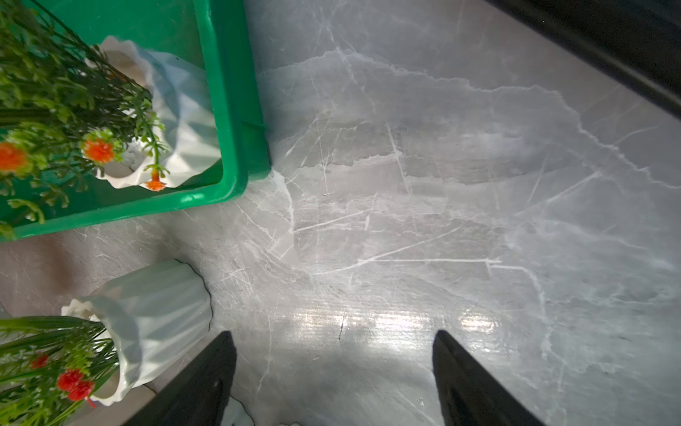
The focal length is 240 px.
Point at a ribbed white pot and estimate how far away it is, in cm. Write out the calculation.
Position in the image: (152, 306)
Endpoints: (119, 277), (161, 372)
Size in pixels = √((161 - 119)² + (372 - 277)²) = 104 px
Actual size ≈ 8.6 cm
Depth = focal length · actual size / size in pixels = 240 · 8.6 / 104 = 19.8 cm
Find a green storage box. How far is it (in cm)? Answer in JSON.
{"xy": [185, 28], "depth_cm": 21.8}
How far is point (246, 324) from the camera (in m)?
0.241
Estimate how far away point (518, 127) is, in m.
0.152
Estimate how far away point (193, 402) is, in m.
0.068
